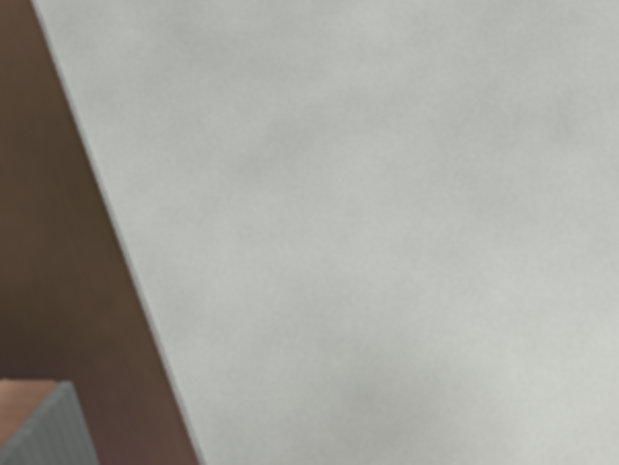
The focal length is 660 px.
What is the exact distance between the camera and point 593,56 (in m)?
0.17

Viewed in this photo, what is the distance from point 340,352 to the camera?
153 millimetres

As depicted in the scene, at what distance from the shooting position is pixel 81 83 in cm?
21.2

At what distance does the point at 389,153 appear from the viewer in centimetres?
17.3

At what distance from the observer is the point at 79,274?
3.271 ft

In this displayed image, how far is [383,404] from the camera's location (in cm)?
14.4

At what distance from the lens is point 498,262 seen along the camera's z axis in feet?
0.49

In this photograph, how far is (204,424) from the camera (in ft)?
0.51

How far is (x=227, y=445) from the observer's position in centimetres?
15.1
